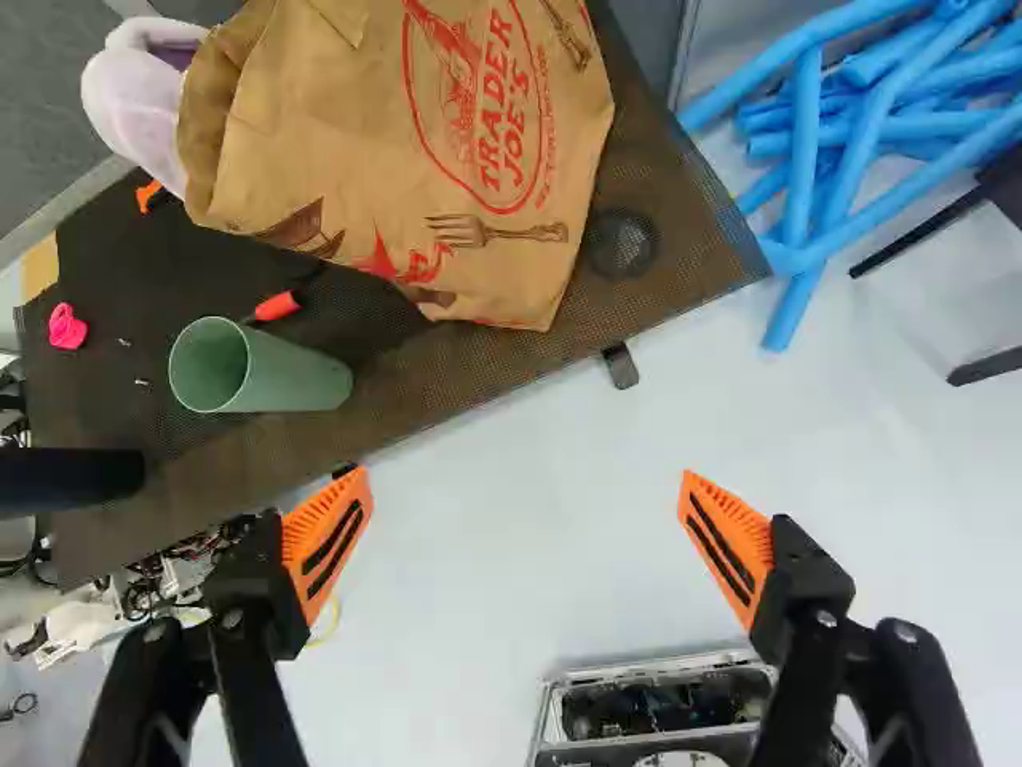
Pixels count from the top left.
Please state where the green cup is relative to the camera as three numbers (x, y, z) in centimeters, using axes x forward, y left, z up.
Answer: (39.6, 31.0, 3.6)
